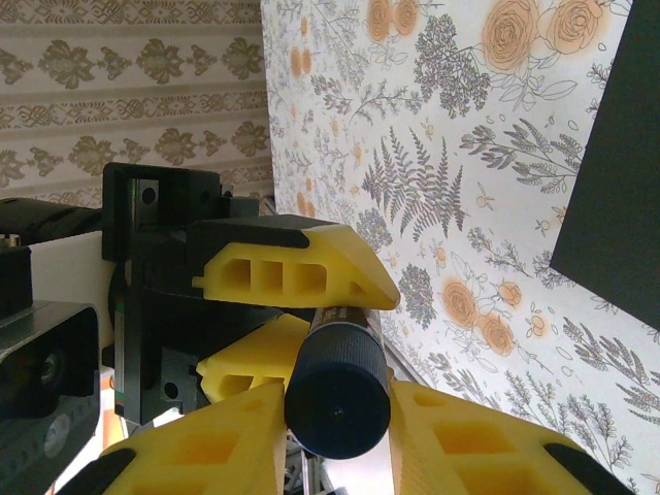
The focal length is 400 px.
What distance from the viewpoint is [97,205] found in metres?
0.706

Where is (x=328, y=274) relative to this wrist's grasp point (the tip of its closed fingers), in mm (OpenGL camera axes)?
(-3, 27, -36)

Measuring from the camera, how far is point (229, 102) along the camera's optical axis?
0.728m

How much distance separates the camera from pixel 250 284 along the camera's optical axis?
13.2cm

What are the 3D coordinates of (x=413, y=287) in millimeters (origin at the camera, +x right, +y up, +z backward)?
(76, -38, -384)

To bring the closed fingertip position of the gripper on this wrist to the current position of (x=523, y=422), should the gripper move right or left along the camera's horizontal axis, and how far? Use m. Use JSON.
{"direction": "right", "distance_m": 0.032}

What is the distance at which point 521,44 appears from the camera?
225 mm

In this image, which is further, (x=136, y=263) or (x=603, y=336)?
(x=603, y=336)

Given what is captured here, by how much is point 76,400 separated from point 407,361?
35.7cm

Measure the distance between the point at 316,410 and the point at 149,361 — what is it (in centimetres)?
7.8

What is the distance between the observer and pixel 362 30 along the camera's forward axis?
1.214 ft

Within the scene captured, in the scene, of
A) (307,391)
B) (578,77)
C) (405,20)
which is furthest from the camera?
(405,20)

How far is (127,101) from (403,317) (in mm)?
572

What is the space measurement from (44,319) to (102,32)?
0.676 meters

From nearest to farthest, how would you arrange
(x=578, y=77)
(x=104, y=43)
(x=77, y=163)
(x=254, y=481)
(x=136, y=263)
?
1. (x=254, y=481)
2. (x=136, y=263)
3. (x=578, y=77)
4. (x=104, y=43)
5. (x=77, y=163)

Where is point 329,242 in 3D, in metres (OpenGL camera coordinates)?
(-0.001, 0.001, -0.128)

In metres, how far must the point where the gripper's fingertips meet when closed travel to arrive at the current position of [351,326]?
0.023

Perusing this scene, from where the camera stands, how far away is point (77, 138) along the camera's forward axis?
651 mm

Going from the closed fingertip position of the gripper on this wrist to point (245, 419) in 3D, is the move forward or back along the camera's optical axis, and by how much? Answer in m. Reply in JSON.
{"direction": "back", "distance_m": 0.021}

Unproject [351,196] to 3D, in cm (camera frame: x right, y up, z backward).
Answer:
(2.1, 5.8, -46.4)

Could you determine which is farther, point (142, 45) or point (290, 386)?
point (142, 45)

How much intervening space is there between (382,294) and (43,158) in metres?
0.722

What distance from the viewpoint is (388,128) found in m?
0.367

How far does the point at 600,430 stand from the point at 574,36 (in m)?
0.215

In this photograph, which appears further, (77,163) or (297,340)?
(77,163)

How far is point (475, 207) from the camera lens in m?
0.285

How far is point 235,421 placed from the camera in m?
0.072
